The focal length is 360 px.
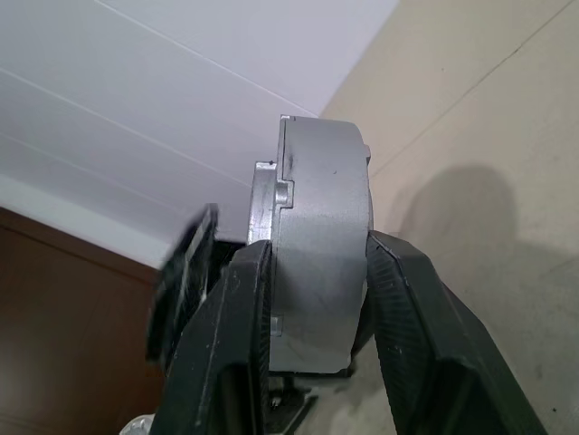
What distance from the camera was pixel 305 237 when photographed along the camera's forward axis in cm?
9.4

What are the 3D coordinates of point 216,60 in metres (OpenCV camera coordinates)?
(-0.126, -0.288, 0.649)

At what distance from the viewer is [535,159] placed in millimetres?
172

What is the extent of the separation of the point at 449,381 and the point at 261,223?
0.066m

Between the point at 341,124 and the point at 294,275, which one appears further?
the point at 341,124

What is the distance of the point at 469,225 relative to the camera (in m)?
0.198

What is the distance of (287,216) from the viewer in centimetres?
9.5

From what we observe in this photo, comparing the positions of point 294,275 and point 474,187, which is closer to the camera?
point 294,275

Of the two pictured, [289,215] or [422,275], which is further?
[289,215]

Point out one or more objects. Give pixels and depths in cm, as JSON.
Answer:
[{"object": "housing", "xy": [322, 245], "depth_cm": 9.4}]

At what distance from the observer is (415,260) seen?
75 millimetres

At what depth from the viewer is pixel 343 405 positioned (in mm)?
233

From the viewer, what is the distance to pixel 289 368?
116 mm

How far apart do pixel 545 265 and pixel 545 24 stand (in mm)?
150

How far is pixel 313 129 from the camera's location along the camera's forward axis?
121mm

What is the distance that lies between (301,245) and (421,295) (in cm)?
3.5

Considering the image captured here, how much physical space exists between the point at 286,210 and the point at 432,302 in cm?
4.4

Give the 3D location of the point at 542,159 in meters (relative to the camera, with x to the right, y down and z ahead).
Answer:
(0.122, -0.027, 0.167)
